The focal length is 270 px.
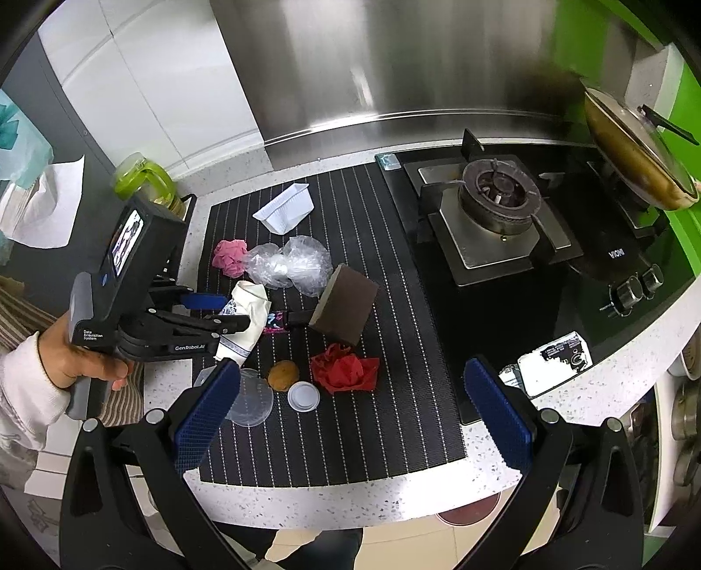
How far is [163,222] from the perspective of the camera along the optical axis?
0.138m

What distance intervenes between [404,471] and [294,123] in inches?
19.65

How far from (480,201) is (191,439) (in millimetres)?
349

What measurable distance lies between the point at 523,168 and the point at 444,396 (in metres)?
0.391

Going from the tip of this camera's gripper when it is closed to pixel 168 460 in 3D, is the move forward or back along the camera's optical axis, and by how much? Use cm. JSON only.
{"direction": "back", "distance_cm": 8.3}

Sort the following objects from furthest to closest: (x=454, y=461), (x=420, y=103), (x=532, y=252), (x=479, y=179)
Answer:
(x=420, y=103) > (x=479, y=179) > (x=532, y=252) > (x=454, y=461)

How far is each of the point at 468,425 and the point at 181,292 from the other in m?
0.325

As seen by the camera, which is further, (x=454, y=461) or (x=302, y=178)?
(x=302, y=178)

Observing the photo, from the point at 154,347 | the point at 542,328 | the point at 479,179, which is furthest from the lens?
the point at 479,179

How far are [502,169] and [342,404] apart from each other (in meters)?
0.373

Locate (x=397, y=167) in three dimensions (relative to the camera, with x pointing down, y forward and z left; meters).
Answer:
(-0.186, 0.396, -0.074)

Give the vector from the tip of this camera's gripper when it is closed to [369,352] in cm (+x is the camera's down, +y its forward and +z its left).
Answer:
(3.5, 14.8, -1.8)

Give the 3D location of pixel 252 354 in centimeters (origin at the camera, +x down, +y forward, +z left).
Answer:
(8.2, 29.3, 11.5)

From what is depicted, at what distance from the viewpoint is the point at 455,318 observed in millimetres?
276

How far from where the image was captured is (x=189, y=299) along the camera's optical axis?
0.815ft

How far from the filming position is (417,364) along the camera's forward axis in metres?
0.265

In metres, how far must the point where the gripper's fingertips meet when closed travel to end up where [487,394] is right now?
0.067

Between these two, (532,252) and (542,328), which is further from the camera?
(532,252)

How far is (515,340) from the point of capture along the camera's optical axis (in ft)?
0.825

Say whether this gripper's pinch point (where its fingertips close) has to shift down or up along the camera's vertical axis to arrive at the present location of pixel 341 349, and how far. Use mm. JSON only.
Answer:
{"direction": "down", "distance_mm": 24}

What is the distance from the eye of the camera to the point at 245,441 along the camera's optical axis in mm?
245

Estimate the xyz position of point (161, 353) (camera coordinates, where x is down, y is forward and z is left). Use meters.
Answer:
(0.050, 0.156, 0.138)

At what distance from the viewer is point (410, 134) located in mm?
418

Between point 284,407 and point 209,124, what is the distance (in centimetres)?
43.3

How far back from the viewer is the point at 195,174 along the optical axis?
1.330 feet

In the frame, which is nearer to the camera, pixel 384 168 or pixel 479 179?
pixel 479 179

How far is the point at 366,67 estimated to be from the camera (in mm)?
309
